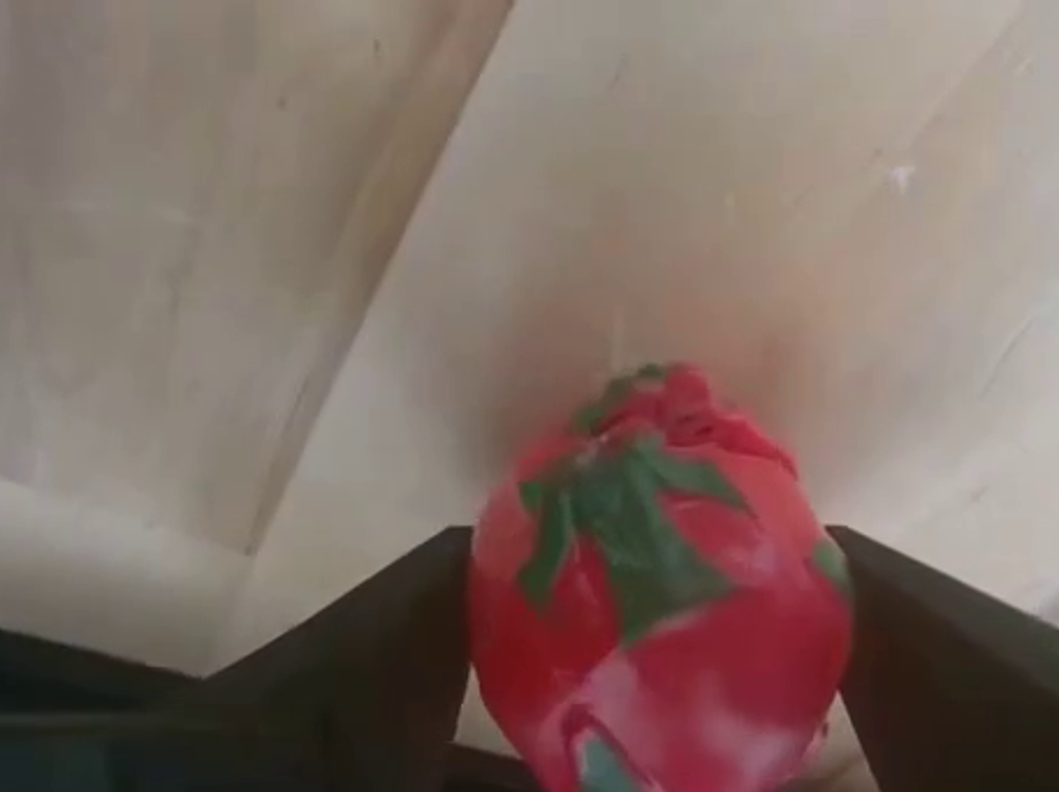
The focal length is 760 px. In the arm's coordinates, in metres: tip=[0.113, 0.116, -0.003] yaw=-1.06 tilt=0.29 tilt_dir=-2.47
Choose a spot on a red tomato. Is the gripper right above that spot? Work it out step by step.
Red tomato: pixel (661, 614)
Going straight down, the gripper lands at: (658, 550)
Error right in the picture ≈ -0.004 m
Error up in the picture ≈ 0.021 m (measured parallel to the ground, though from here the point appears below the landing spot)
Picture right, in the arm's axes = (cos(yaw), sin(yaw)) = (cos(-1.06), sin(-1.06)) = (0.489, -0.872)
Picture up, in the arm's axes = (-sin(yaw), cos(yaw)) = (0.872, 0.489)
Move = error right · picture right + error up · picture up = -0.004 · (0.489, -0.872) + 0.021 · (0.872, 0.489) = (0.016, 0.014) m
New position = tip + move = (0.113, 0.116) + (0.016, 0.014) = (0.129, 0.130) m
Distance to move = √(0.016² + 0.014²) = 0.021 m
Lined up (within 0.02 m)? 0.021 ≥ 0.02, so no
